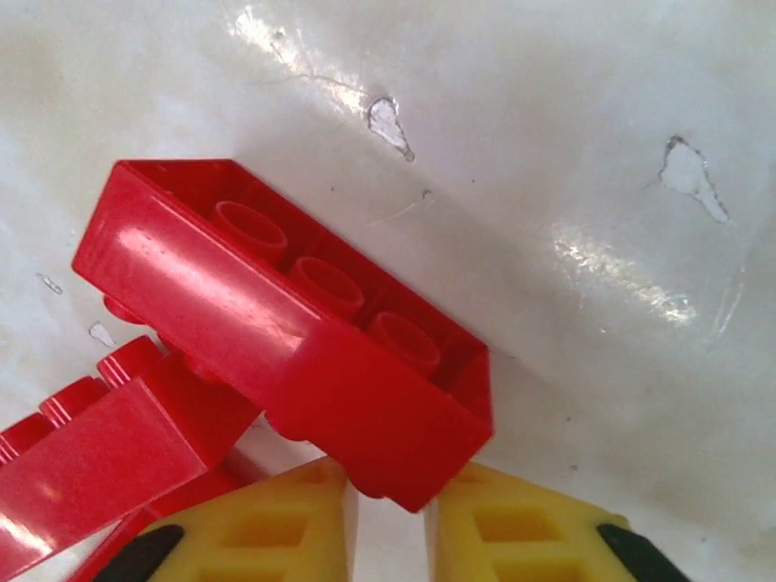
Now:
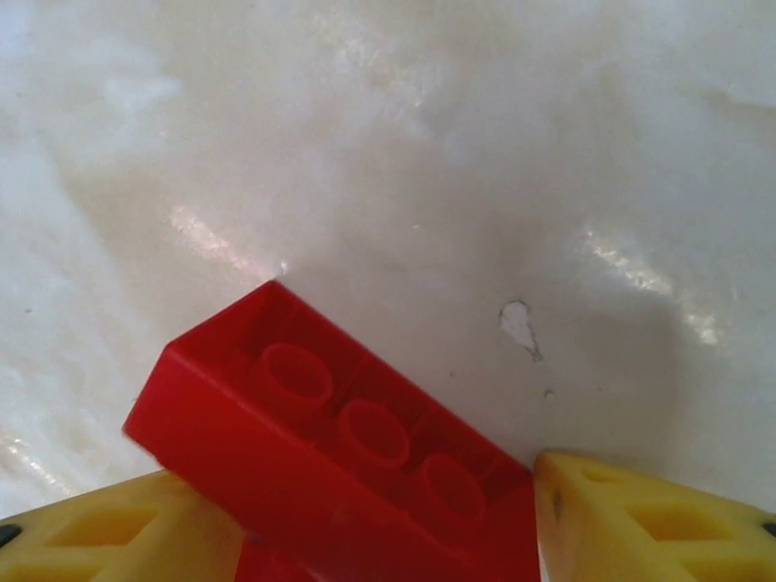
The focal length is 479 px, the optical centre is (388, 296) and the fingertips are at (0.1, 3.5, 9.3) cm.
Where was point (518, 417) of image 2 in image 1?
[400, 225]
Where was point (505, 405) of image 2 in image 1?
[386, 214]
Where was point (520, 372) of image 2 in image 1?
[395, 176]
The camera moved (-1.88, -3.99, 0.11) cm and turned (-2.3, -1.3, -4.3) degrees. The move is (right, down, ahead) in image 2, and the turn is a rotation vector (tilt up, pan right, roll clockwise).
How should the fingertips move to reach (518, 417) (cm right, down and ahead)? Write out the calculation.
In image 1: (400, 225)
Lens distortion: small
With the camera's turn undone = (400, 225) rotated by (2.3, 1.3, 4.3) degrees = (417, 207)
Disparity in y = 207 − 417 = -210 px
Pixels from centre = 207 − 296 = -89 px
Depth = (focal length × move down − pixels from centre × move ahead) / disparity = (479 × (-3.99) − (-89) × 0.11) / (-210) = (-1911.21 − (-9.79)) / (-210) = -1901.42 / (-210) = 9.1 cm
Right of the camera = (x − centre x) × depth / focal length = (518 − 388) × 9.1 / 479 = 2.5 cm
Down from the camera = (y − centre y) × depth / focal length = (417 − 296) × 9.1 / 479 = 2.3 cm
From the fingertips = (right, down, depth) − fingertips = (2.5, 2.3, 9.1) − (0.1, 3.5, 9.3) = (2.4, -1.2, -0.2) cm
If I closed now, would that point be between the fingertips? maybe
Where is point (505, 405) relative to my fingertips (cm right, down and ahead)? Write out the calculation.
In image 1: (386, 214)
Lens distortion: small
With the camera's turn undone = (386, 214) rotated by (2.3, 1.3, 4.3) degrees = (404, 195)
Disparity in y = 195 − 405 = -210 px
Pixels from centre = 195 − 296 = -101 px
Depth = (focal length × move down − pixels from centre × move ahead) / disparity = (479 × (-3.99) − (-101) × 0.11) / (-210) = (-1911.21 − (-11.11)) / (-210) = -1900.1 / (-210) = 9.0 cm
Right of the camera = (x − centre x) × depth / focal length = (505 − 388) × 9.0 / 479 = 2.2 cm
Down from the camera = (y − centre y) × depth / focal length = (405 − 296) × 9.0 / 479 = 2.0 cm
From the fingertips = (right, down, depth) − fingertips = (2.2, 2.0, 9.0) − (0.1, 3.5, 9.3) = (2.1, -1.5, -0.3) cm
If I closed now, would that point be between the fingertips? maybe
